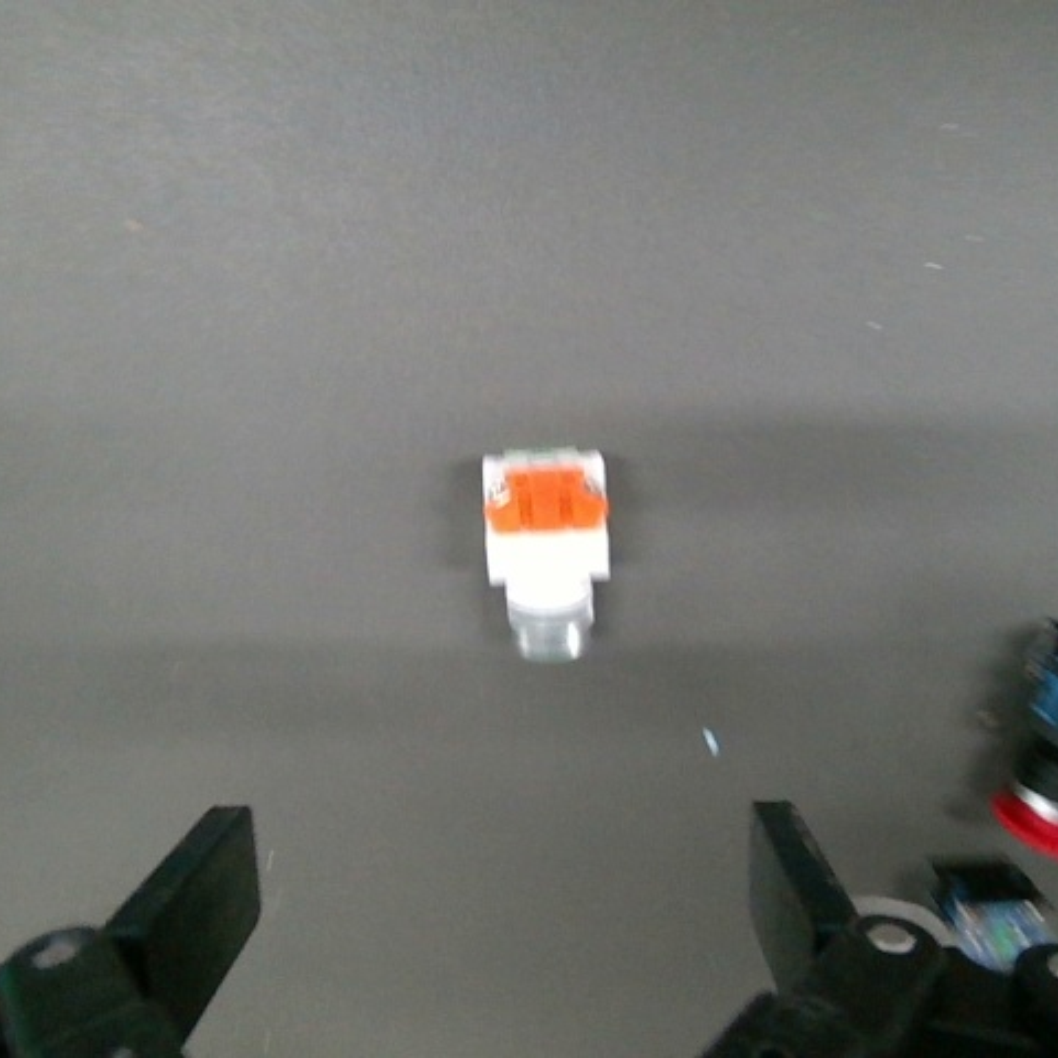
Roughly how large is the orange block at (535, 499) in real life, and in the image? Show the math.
True size ≈ 3.2 cm
Edge pixels: (494, 501), (602, 496)
Size in the image = √((602 − 494)² + (501 − 496)²) = 108 px
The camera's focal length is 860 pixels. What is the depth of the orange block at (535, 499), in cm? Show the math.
Depth = focal length × true size / size in the image = 860 × 3.2 / 108 = 25.5 cm
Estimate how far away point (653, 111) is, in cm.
24.6
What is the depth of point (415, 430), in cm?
27.1
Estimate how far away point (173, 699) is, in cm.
29.4
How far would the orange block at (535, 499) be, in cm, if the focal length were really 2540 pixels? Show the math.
Depth = focal length × true size / size in the image = 2540 × 3.2 / 108 = 75.3 cm
